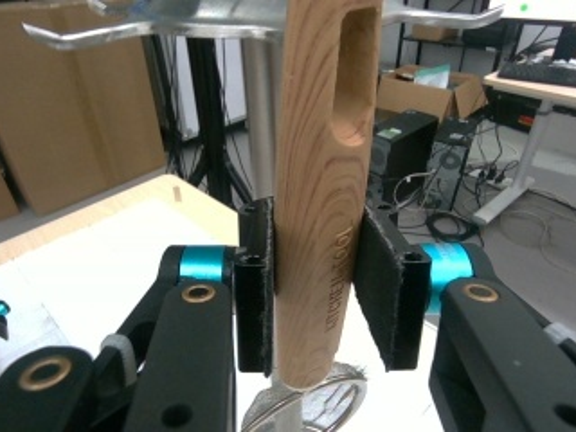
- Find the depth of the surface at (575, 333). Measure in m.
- about 1.23 metres
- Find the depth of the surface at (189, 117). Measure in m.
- about 2.11 metres
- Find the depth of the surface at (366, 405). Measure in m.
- about 0.41 metres
